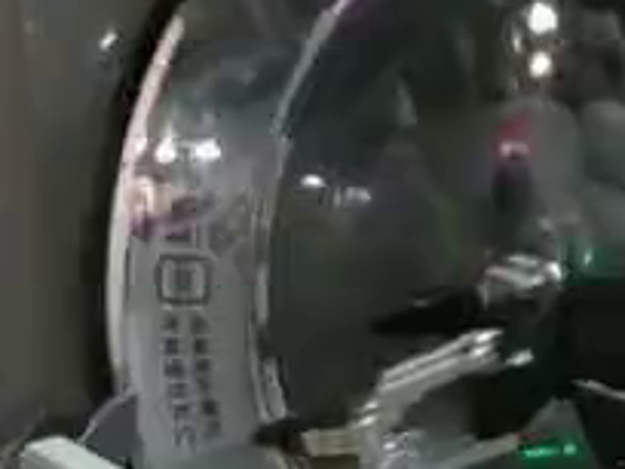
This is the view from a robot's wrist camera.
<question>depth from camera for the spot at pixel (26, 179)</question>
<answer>19.7 in from the camera.</answer>
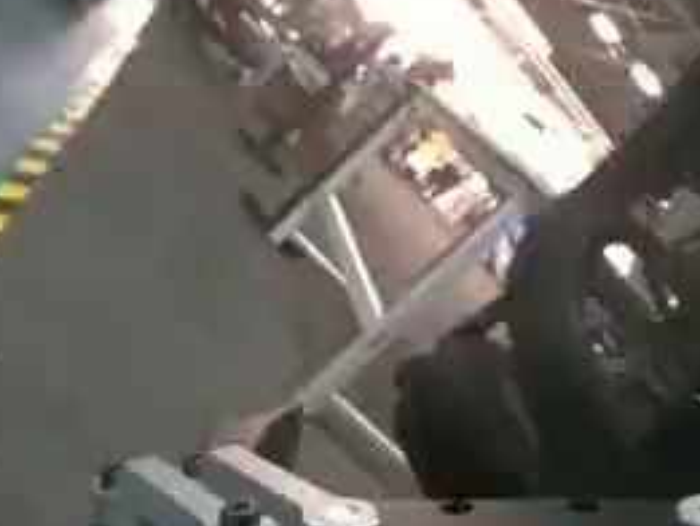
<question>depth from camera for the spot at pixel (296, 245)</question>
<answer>145.2 in from the camera.</answer>
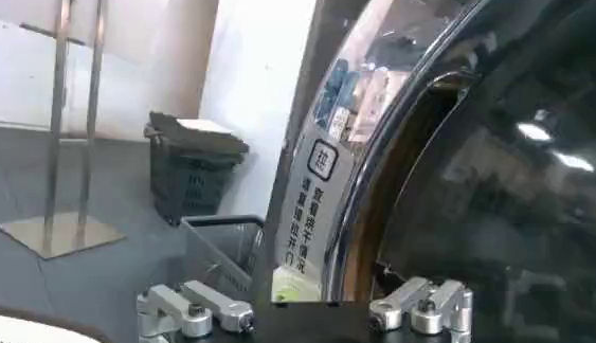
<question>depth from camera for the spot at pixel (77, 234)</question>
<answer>46.9 in from the camera.</answer>
